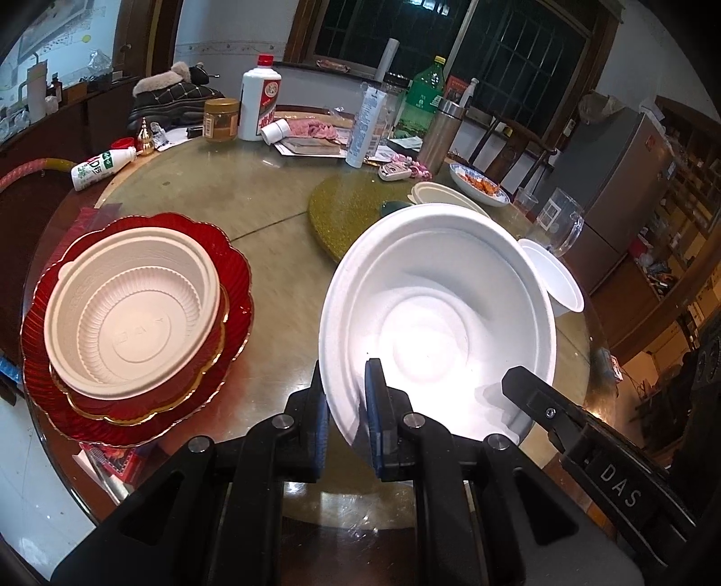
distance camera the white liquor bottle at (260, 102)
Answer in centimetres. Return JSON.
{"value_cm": 41.5}

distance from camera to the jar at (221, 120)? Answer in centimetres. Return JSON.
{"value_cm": 40.6}

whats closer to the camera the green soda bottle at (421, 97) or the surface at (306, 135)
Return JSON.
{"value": "surface at (306, 135)"}

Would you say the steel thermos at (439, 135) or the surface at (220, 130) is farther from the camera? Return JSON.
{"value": "steel thermos at (439, 135)"}

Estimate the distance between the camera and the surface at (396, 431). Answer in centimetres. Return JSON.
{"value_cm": 7.5}

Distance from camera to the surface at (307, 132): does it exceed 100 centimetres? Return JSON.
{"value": false}

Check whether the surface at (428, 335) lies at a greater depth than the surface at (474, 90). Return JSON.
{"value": false}

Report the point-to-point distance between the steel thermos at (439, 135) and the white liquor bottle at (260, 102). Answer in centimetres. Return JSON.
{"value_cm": 39.3}

